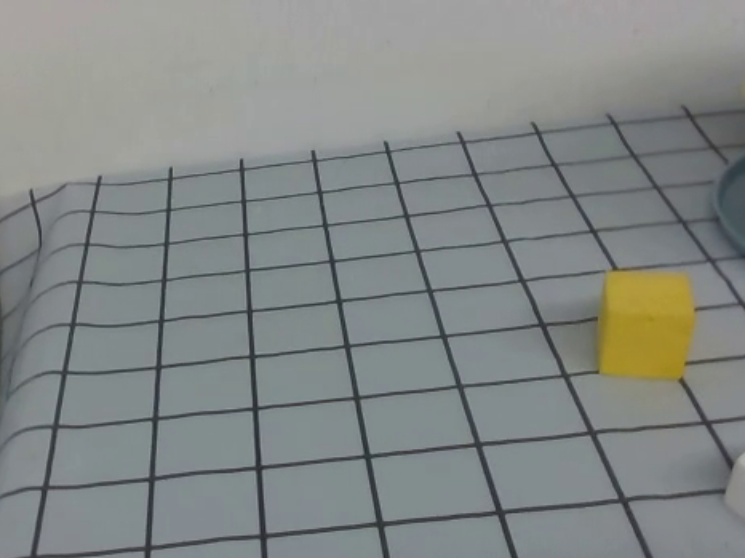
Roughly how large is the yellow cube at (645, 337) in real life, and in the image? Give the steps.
Physical span ≈ 5.1 cm
Edge pixels: (643, 378), (649, 271)
Span in pixels = √((649 - 643)² + (378 - 271)²) = 107 px
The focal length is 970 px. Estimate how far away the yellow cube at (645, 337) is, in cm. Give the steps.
Depth = focal length · physical span / span in pixels = 970 · 5.1 / 107 = 46.2 cm
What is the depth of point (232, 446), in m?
0.465
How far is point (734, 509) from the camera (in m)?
0.399
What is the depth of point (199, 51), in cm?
65.2
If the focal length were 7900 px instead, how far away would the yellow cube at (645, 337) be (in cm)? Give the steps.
Depth = focal length · physical span / span in pixels = 7900 · 5.1 / 107 = 376.5 cm
